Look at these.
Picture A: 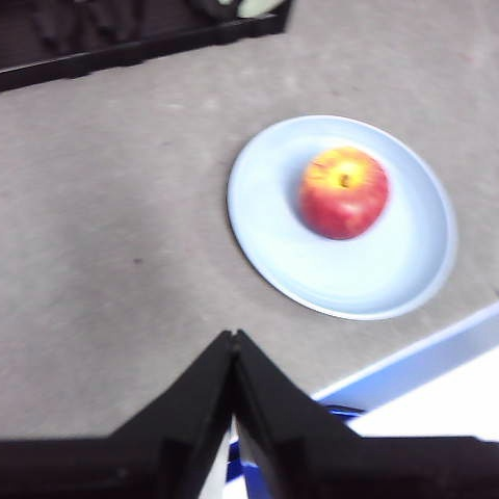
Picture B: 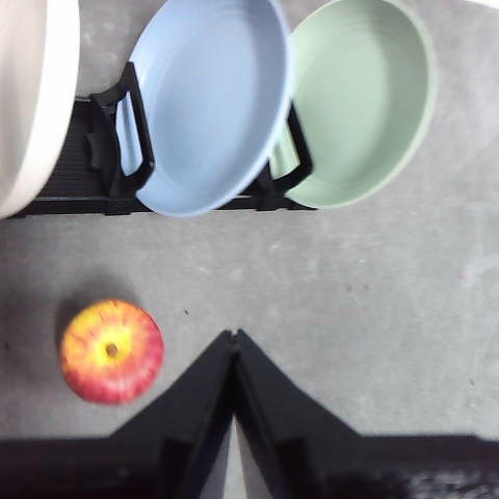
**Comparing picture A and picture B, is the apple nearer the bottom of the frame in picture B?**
Yes.

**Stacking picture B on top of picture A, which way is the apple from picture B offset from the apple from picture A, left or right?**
Left.

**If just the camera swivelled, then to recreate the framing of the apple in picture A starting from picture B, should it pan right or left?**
Left.

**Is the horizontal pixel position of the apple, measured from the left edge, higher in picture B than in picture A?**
No.

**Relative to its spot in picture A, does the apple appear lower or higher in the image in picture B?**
Lower.

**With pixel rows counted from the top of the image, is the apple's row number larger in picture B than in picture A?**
Yes.

